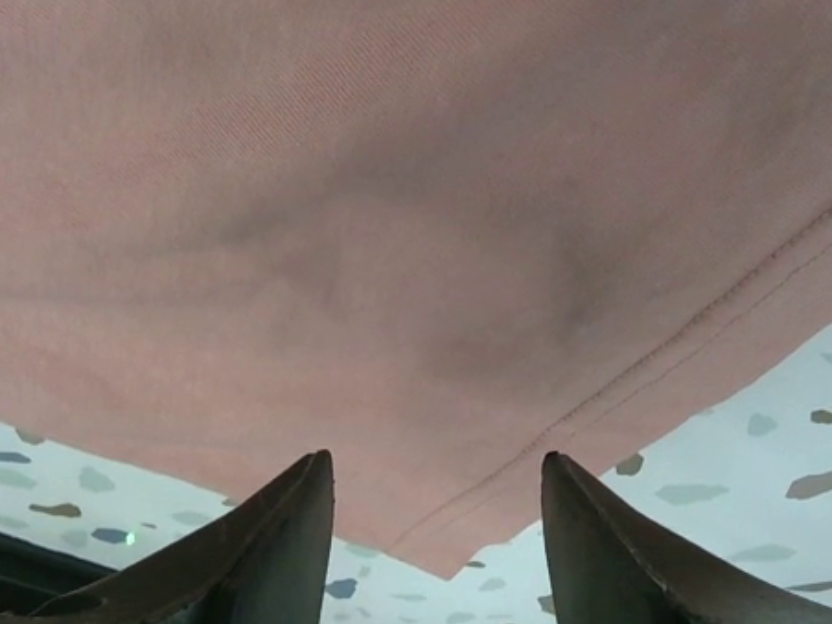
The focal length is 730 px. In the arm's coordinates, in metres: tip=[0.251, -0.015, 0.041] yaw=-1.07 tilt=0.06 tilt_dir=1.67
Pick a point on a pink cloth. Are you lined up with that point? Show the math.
Pink cloth: pixel (440, 205)
Going straight down, the gripper lands at: (444, 344)
Error right in the picture ≈ -0.001 m
Error up in the picture ≈ 0.040 m
Picture right, in the arm's axes = (cos(yaw), sin(yaw)) = (cos(-1.07), sin(-1.07)) = (0.480, -0.877)
Picture up, in the arm's axes = (-sin(yaw), cos(yaw)) = (0.877, 0.480)
Move = error right * picture right + error up * picture up = -0.001 * (0.480, -0.877) + 0.040 * (0.877, 0.480) = (0.035, 0.020) m
Target = tip + move = (0.251, -0.015) + (0.035, 0.020) = (0.286, 0.005) m
Distance to move = sqrt(0.035^2 + 0.020^2) = 0.040 m
Lined up (within 0.02 m)? 0.040 >= 0.02, so no
